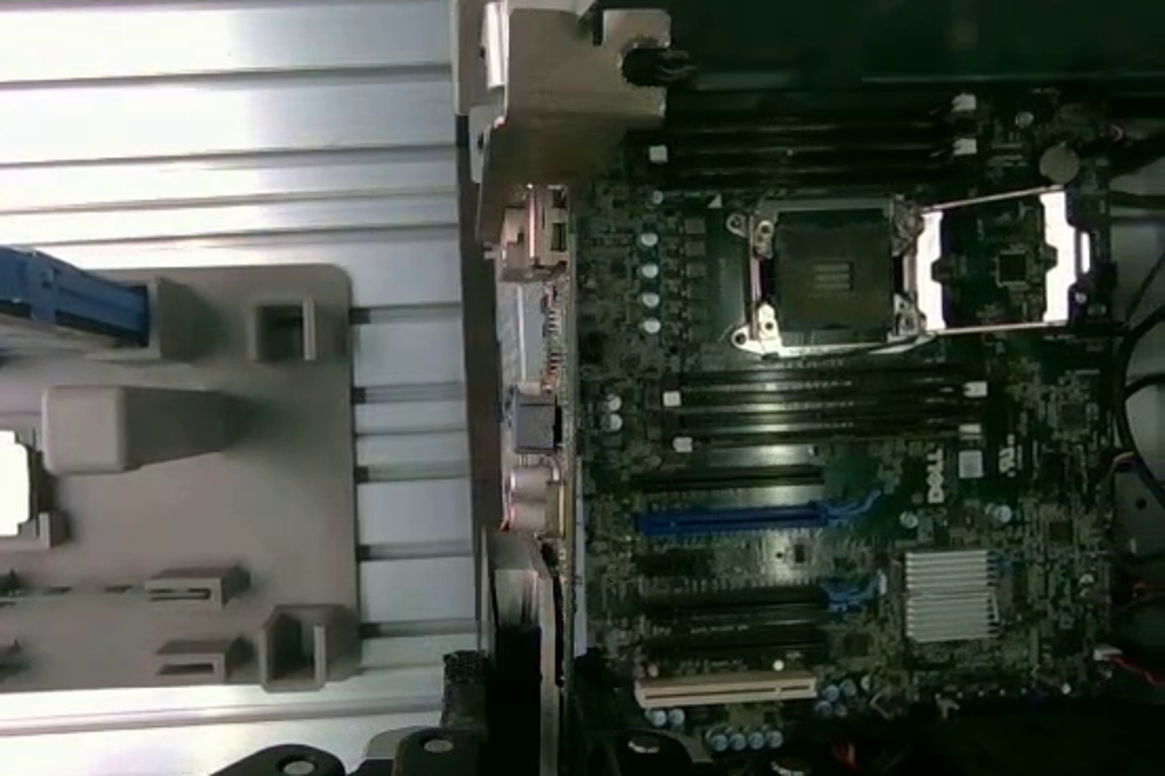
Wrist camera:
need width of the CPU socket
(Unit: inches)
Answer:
around 3.2 inches
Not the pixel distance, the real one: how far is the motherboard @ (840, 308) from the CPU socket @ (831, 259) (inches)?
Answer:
around 0.9 inches
